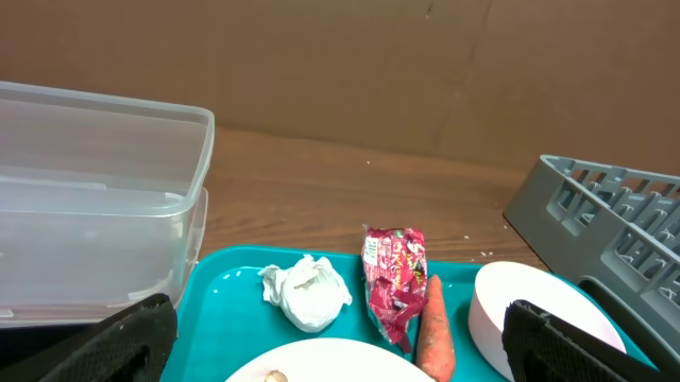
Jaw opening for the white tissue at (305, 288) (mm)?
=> 55
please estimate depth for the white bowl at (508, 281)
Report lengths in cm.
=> 33.8
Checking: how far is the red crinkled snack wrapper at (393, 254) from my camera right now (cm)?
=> 34.3
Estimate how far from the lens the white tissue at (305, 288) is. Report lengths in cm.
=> 28.3
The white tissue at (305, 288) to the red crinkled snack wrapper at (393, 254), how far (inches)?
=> 4.1
